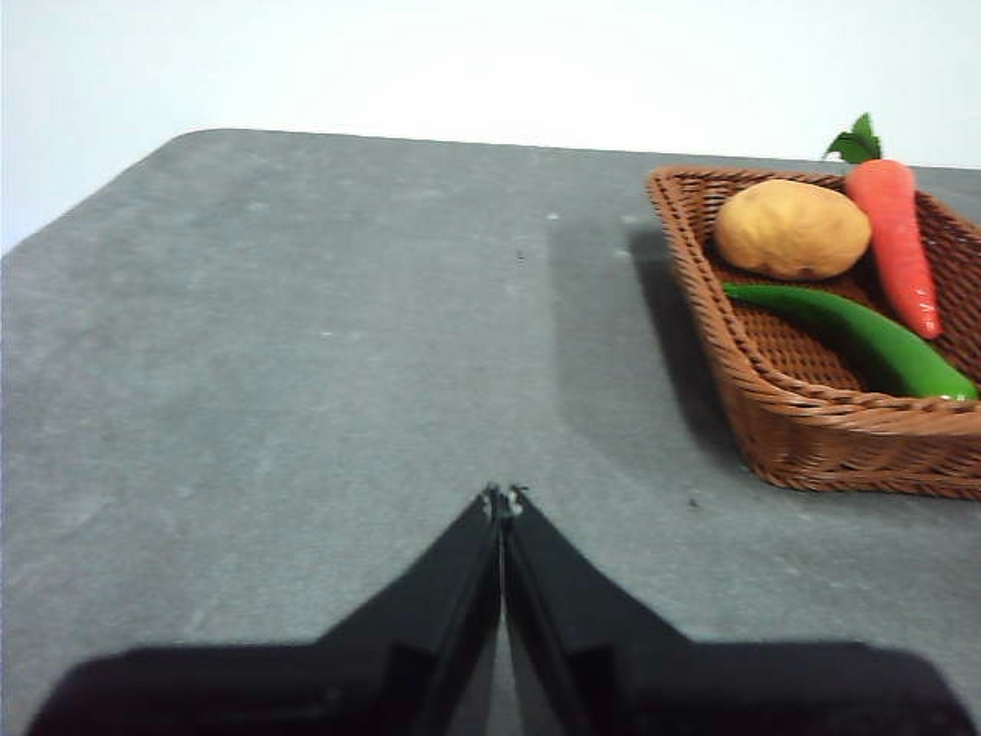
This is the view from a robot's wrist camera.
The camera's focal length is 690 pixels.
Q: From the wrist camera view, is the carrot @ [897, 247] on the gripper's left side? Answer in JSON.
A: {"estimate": false}
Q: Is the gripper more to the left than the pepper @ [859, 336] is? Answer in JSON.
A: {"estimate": true}
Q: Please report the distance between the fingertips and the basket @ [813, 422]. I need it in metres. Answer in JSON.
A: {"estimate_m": 0.167}
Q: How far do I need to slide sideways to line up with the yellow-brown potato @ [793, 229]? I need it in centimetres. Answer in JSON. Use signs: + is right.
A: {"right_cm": 17.9}
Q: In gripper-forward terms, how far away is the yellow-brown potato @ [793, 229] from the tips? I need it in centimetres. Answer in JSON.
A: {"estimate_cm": 31.8}
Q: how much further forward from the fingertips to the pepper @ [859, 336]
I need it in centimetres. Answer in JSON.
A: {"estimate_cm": 22.7}
